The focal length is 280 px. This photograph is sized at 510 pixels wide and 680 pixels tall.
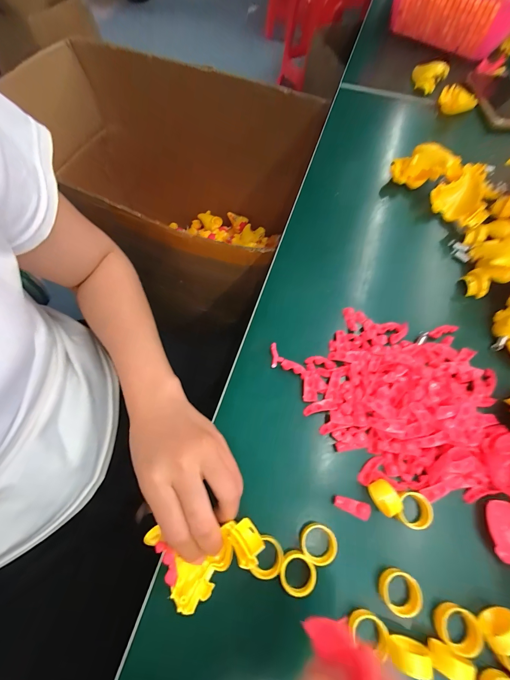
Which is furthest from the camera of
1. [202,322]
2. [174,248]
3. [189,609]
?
[202,322]

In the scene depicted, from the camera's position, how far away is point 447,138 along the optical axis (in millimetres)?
454

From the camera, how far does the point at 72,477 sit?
29.2 cm

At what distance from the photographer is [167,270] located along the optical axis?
0.480 meters

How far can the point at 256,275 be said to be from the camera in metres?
0.437

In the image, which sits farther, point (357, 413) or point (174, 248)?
point (174, 248)

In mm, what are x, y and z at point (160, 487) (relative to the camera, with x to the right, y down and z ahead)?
(-65, 101, 194)

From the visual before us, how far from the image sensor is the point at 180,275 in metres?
0.481

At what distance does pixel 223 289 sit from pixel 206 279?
33 millimetres

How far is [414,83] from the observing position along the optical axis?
0.468 meters

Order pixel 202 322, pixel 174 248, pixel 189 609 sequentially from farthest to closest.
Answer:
pixel 202 322 > pixel 174 248 > pixel 189 609

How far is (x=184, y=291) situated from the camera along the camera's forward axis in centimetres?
51.5

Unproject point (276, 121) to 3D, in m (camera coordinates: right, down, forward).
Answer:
(0.044, -0.451, 0.581)

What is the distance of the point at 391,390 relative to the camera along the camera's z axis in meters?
0.255

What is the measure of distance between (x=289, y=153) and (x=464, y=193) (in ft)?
1.458

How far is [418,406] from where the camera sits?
239 millimetres

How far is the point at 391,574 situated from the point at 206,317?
17.82 inches

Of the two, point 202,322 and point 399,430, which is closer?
point 399,430

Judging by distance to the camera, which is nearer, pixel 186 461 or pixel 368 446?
pixel 186 461

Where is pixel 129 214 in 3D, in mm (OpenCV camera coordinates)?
(-181, -181, 405)

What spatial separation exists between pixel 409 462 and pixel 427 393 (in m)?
0.060

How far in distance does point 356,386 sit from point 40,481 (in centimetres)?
31.5

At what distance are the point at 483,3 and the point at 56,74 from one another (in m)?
0.867
